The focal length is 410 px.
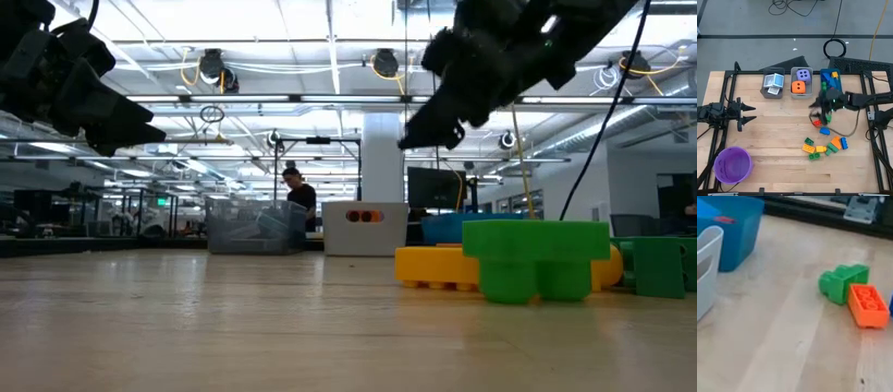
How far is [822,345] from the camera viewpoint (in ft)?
1.377

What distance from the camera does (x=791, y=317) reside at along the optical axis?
1.503ft

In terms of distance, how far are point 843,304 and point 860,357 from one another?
0.102 meters

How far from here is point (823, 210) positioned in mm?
782

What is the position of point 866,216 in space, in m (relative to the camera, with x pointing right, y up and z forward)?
(0.129, 0.136, 0.754)

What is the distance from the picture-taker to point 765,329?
43.3cm

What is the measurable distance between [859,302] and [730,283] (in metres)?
0.161

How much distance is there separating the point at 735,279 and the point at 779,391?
0.681 feet

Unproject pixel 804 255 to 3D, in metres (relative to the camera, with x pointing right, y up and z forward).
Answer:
(0.014, 0.056, 0.620)

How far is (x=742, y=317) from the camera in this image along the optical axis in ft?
1.466

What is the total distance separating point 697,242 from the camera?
0.437m

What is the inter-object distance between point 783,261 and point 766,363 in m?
0.232

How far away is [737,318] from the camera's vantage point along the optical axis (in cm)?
44.3

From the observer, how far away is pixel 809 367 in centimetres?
38.4

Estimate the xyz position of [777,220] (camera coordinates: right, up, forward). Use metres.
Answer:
(-0.029, 0.125, 0.733)

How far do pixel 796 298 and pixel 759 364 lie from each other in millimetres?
137

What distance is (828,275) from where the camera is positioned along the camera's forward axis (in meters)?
0.497
